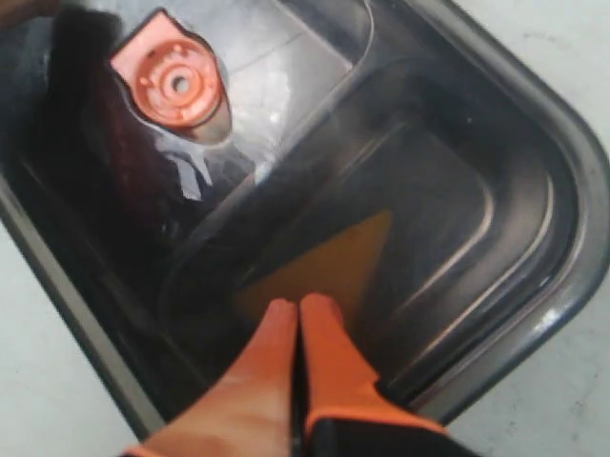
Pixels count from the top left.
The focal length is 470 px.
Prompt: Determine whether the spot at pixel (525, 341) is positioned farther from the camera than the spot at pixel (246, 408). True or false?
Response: true

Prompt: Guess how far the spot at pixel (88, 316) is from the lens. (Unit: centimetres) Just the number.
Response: 15.2

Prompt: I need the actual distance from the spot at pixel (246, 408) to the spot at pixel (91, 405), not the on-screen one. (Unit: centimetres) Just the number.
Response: 19.4

